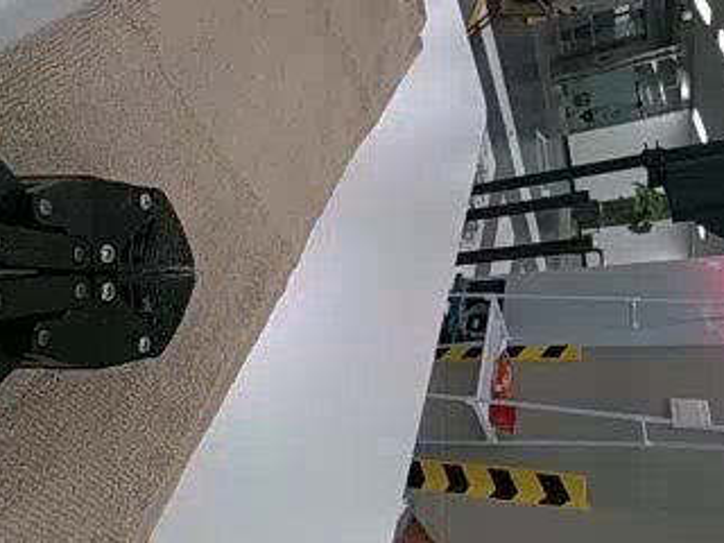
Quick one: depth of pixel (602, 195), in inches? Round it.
359 inches
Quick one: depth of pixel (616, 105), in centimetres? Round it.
735 centimetres
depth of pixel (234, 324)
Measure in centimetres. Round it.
27 centimetres
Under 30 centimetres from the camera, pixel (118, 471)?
Yes
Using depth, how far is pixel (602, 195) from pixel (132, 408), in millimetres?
10109 millimetres
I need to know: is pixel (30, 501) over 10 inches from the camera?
No
